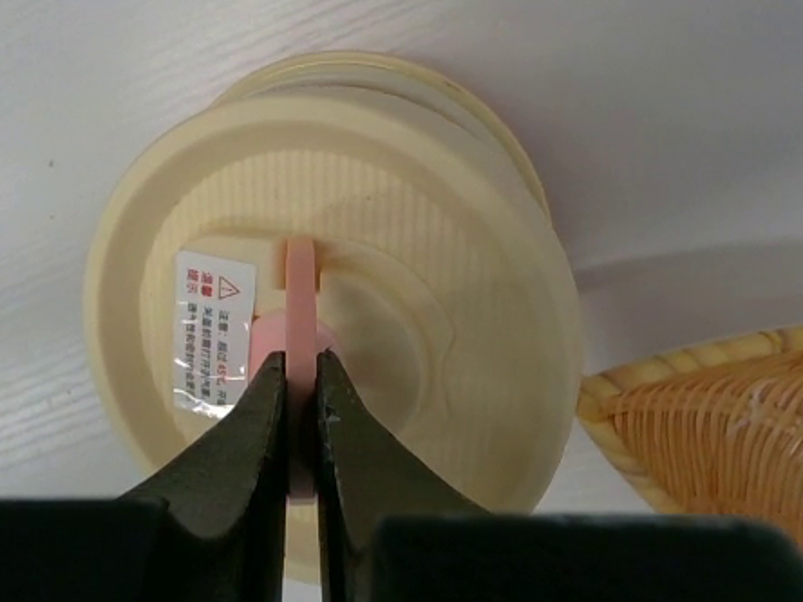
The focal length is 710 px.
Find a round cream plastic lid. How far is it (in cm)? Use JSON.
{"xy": [445, 284], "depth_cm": 14.5}
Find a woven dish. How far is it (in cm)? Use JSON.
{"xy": [771, 425], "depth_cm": 21.6}
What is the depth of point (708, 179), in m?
0.21
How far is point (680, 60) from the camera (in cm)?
20.3
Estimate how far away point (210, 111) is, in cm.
14.5
